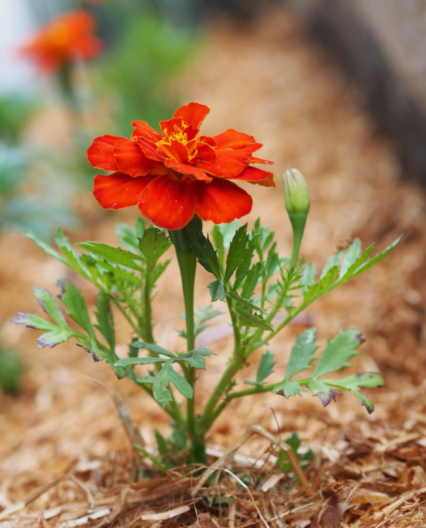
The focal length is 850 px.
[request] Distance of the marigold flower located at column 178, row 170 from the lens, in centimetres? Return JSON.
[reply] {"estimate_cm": 21.0}
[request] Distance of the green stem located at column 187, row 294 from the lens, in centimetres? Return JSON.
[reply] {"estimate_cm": 24.2}
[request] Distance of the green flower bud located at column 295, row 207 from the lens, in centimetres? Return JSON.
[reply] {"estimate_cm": 24.2}
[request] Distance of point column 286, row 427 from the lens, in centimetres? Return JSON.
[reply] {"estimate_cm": 32.4}
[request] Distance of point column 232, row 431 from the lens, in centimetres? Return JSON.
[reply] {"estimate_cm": 32.9}
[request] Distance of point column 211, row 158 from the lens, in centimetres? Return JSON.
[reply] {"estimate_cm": 22.0}
